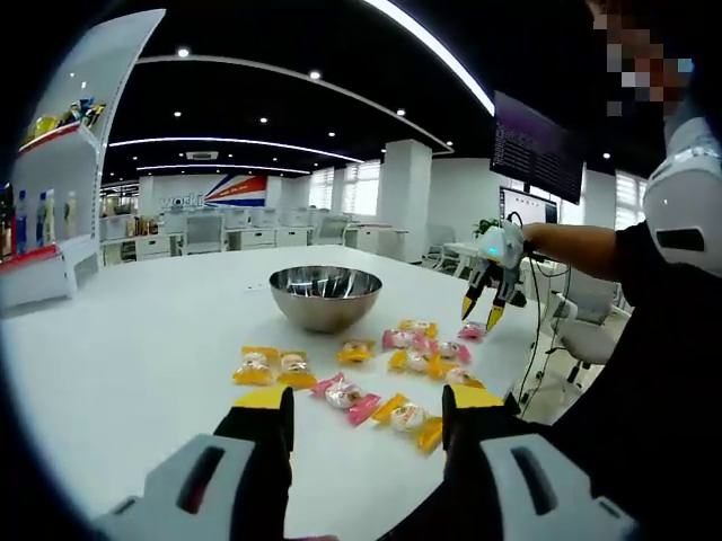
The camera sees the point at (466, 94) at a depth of 2.361 m.
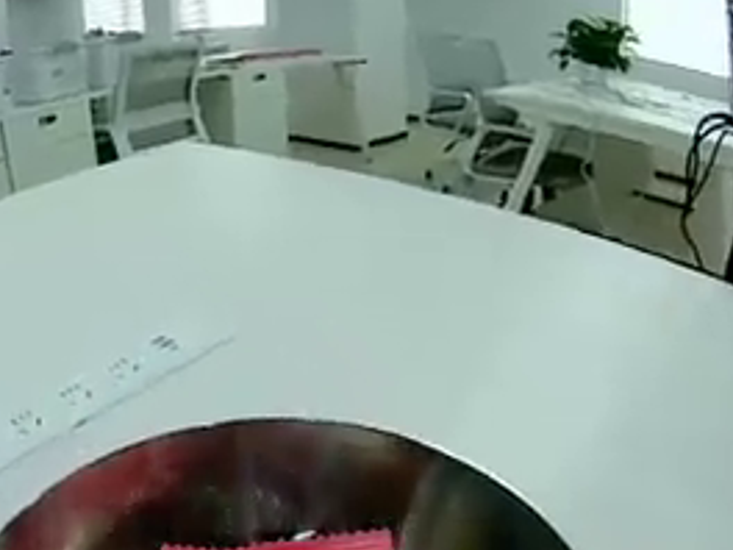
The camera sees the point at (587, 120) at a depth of 1.924 m.
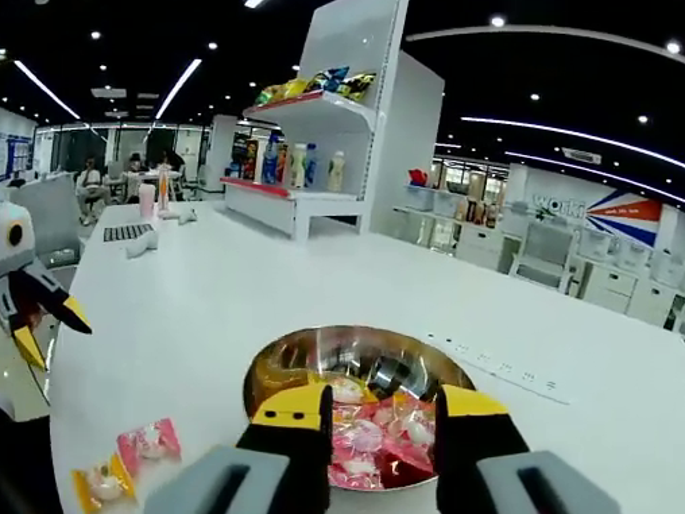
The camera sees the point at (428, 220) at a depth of 2.776 m.
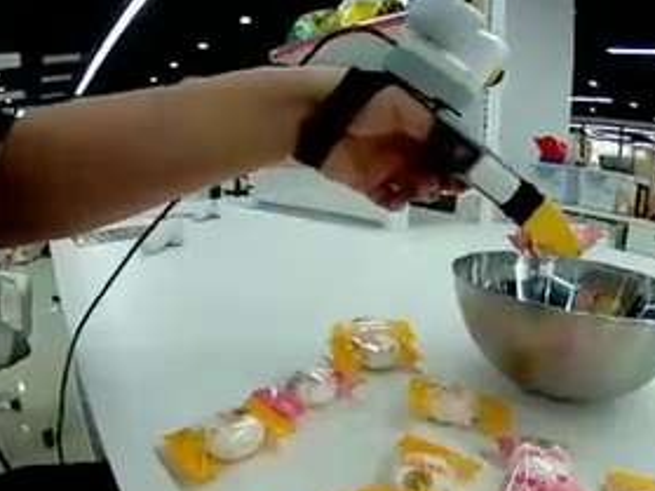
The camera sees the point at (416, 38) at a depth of 0.310 m.
